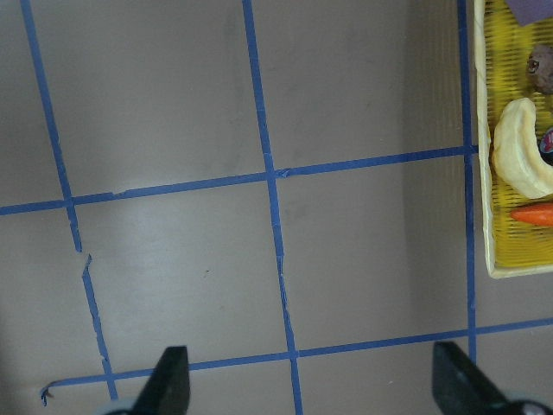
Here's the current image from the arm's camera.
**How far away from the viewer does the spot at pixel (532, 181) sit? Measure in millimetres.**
Roughly 426 millimetres

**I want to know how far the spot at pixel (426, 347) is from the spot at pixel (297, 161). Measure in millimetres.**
Roughly 296 millimetres

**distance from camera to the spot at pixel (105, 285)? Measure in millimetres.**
Roughly 500 millimetres

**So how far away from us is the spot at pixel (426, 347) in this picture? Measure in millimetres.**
Roughly 522 millimetres

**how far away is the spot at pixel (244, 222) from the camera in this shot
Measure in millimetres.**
Roughly 487 millimetres

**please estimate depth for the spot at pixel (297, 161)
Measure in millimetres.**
Roughly 474 millimetres

